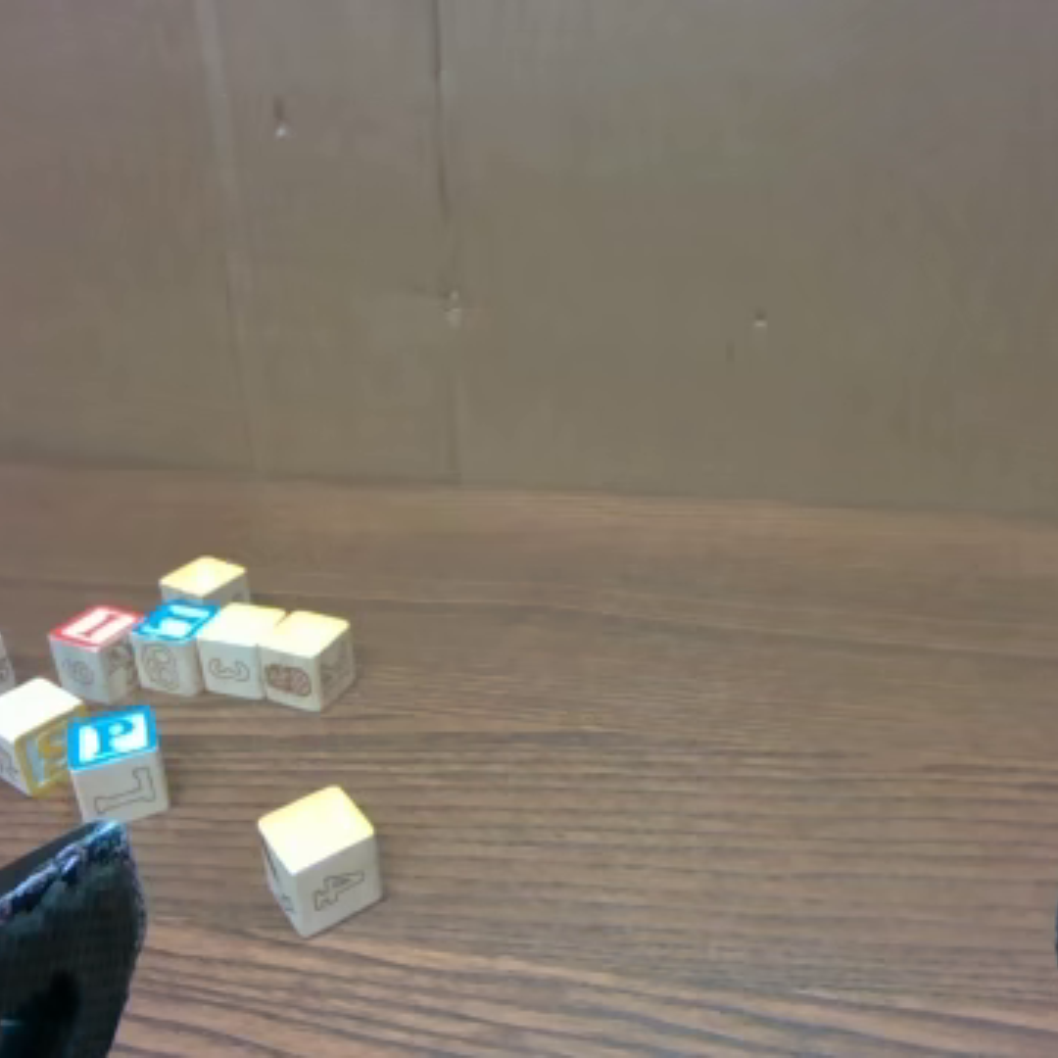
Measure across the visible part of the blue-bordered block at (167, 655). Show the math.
Actual span ≈ 3.9 cm
Endpoints: (161, 689), (177, 602)
Span in pixels = sqrt((177 - 161)^2 + (689 - 602)^2) = 88 px
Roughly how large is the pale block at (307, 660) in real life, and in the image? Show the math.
Actual span ≈ 4.3 cm
Endpoints: (307, 612), (307, 709)
Span in pixels = 709 - 612 = 97 px
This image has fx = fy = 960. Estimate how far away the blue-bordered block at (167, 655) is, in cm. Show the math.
Distance = focal length * actual span / span in pixels = 960 * 3.9 / 88 = 42.5 cm
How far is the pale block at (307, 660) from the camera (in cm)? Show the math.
Distance = focal length * actual span / span in pixels = 960 * 4.3 / 97 = 42.6 cm
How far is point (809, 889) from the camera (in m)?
0.333
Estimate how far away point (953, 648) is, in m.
0.473
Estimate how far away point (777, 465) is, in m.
0.610
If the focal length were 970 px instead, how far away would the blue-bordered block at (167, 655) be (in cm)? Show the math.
Distance = focal length * actual span / span in pixels = 970 * 3.9 / 88 = 43.0 cm
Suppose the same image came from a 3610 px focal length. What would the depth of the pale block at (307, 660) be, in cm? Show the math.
Distance = focal length * actual span / span in pixels = 3610 * 4.3 / 97 = 160.0 cm
